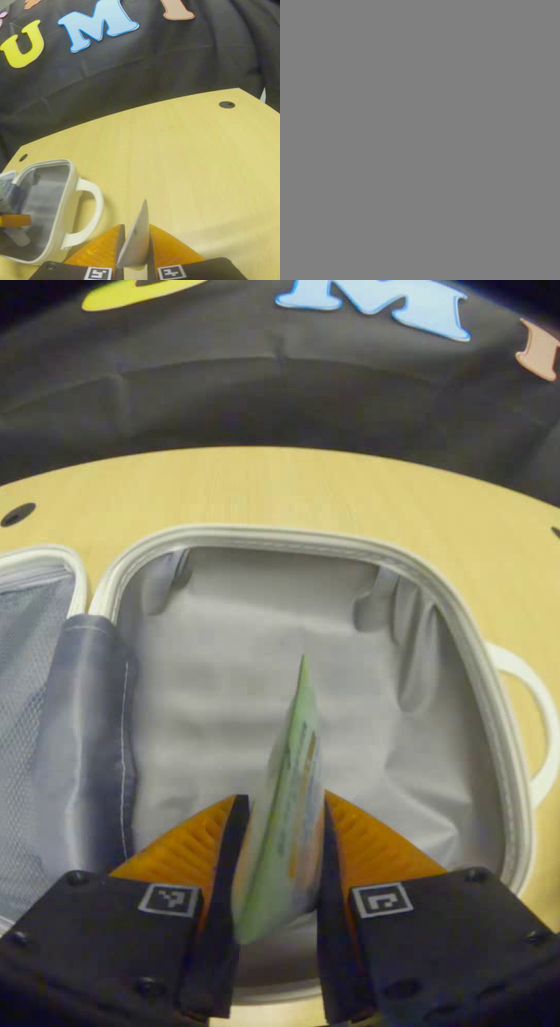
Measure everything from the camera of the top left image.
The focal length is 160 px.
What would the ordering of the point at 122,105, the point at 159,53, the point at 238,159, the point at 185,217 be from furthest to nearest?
the point at 122,105
the point at 159,53
the point at 238,159
the point at 185,217

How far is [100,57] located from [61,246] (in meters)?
0.80

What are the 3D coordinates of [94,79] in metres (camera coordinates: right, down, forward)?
(-0.211, -0.343, 0.725)

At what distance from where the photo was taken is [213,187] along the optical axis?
0.28 m

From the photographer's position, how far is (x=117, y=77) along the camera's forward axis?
0.72 meters

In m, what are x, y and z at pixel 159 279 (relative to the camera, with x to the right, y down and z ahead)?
(0.012, 0.077, 0.052)

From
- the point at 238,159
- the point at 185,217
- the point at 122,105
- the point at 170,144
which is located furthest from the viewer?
the point at 122,105

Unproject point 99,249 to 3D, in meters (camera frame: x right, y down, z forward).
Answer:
(-0.026, 0.083, 0.085)

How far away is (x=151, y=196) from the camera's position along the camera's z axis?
30.1cm

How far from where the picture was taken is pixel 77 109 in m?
0.81

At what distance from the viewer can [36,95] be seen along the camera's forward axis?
2.457 feet

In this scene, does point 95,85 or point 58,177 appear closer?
point 58,177

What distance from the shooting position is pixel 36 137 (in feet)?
2.95

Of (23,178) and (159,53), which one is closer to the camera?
(23,178)

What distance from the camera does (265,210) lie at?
0.20m

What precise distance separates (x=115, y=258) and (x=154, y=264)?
0.082ft

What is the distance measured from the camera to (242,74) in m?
0.69

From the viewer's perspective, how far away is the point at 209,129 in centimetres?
43.6

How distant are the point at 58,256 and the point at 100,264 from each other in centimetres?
18.9

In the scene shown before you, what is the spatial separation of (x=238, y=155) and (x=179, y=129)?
7.81 inches

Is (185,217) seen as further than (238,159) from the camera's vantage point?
No

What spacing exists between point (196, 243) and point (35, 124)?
101.6 cm

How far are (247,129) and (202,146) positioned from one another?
0.16 metres
